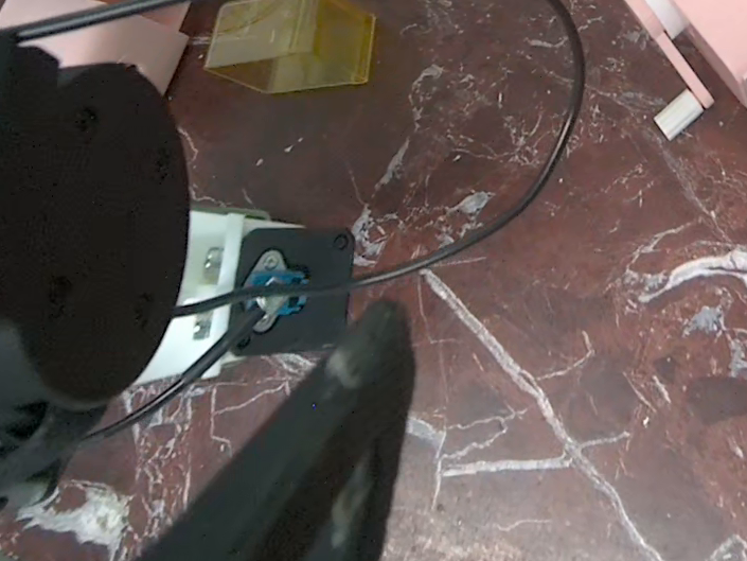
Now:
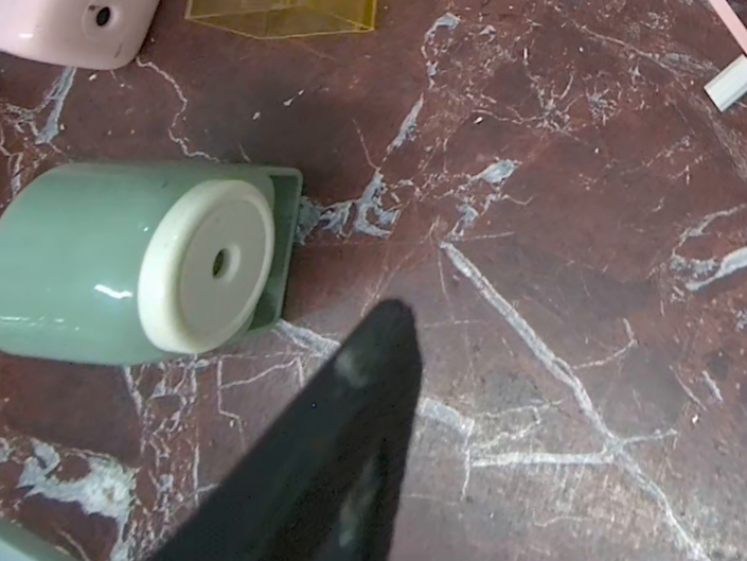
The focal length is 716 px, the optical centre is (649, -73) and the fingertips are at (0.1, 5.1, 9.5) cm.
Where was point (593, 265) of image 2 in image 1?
[556, 283]
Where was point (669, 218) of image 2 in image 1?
[624, 238]
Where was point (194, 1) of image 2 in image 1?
[210, 62]
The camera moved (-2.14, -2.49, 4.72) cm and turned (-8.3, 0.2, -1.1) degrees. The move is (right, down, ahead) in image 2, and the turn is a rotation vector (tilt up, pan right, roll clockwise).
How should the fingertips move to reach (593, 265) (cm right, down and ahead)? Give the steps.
Same point in image 1: (556, 283)
Lens distortion: small
With the camera's turn undone = (556, 283) rotated by (8.3, -0.2, 1.1) degrees = (553, 160)
Disparity in y = 160 - 265 = -105 px
Pixels from centre = 160 - (-73) = 233 px
Depth = (focal length * move down - pixels from centre * move ahead) / disparity = (716 * (-2.49) - 233 * 4.72) / (-105) = (-1782.84 - 1099.76) / (-105) = -2882.6 / (-105) = 27.5 cm
Right of the camera ~ -2.1 cm
Down from the camera ~ 12.1 cm
From the fingertips = (right, down, depth) - fingertips = (-2.1, 12.1, 27.5) - (0.1, 5.1, 9.5) = (-2.2, 7.0, 18.0) cm
Would closing now pinch that exact spot? no
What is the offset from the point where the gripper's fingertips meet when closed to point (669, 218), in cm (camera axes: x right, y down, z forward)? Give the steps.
Same point in image 1: (624, 238)
Lens distortion: small
With the camera's turn undone = (624, 238) rotated by (8.3, -0.2, 1.1) degrees = (618, 121)
Disparity in y = 121 - 218 = -97 px
Pixels from centre = 121 - (-73) = 194 px
Depth = (focal length * move down - pixels from centre * move ahead) / disparity = (716 * (-2.49) - 194 * 4.72) / (-97) = (-1782.84 - 915.68) / (-97) = -2698.52 / (-97) = 27.8 cm
Right of the camera ~ 0.8 cm
Down from the camera ~ 10.6 cm
From the fingertips = (right, down, depth) - fingertips = (0.8, 10.6, 27.8) - (0.1, 5.1, 9.5) = (0.7, 5.5, 18.3) cm
Would closing now pinch that exact spot? no
